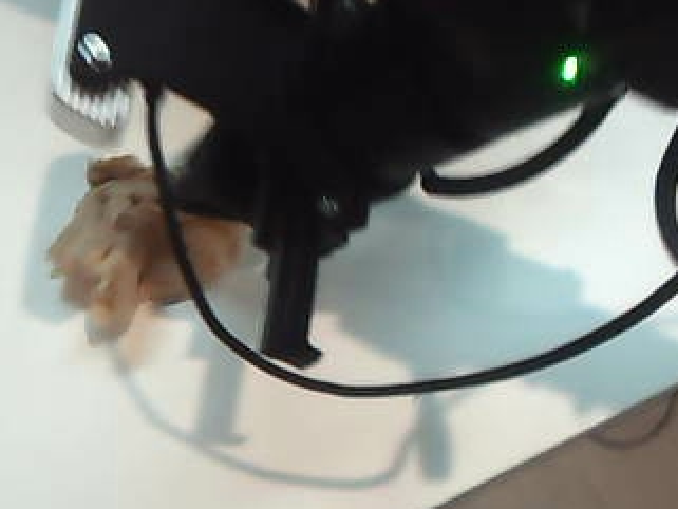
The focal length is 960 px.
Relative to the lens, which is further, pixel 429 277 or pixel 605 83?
pixel 429 277

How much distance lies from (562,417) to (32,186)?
10.49 inches

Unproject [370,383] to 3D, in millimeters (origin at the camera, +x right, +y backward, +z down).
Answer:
(14, -419, 57)

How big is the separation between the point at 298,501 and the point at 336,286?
9.9 centimetres

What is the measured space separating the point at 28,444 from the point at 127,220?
0.11 metres

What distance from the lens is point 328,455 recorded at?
40.7 cm

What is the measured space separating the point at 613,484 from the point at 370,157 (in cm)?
89.9

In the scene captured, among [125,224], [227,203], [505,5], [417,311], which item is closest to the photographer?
[505,5]

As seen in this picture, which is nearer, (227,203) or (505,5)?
(505,5)

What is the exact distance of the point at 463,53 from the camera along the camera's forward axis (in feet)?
0.81

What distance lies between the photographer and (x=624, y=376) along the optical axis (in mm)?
419

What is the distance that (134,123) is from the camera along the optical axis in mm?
466

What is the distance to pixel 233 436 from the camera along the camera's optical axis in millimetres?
411

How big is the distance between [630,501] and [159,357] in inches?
32.01

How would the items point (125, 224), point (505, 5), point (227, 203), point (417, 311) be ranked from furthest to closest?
point (417, 311) → point (125, 224) → point (227, 203) → point (505, 5)

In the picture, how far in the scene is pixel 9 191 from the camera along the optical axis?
455 mm

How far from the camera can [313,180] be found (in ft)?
1.01

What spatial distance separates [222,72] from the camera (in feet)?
0.95

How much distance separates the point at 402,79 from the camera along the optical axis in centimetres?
27.2

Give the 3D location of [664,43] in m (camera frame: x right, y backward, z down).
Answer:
(0.072, -0.225, -0.047)

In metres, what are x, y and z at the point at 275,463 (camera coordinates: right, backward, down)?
(-0.027, -0.406, 0.090)

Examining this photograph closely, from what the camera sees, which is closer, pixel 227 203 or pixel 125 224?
pixel 227 203

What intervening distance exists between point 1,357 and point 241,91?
204mm
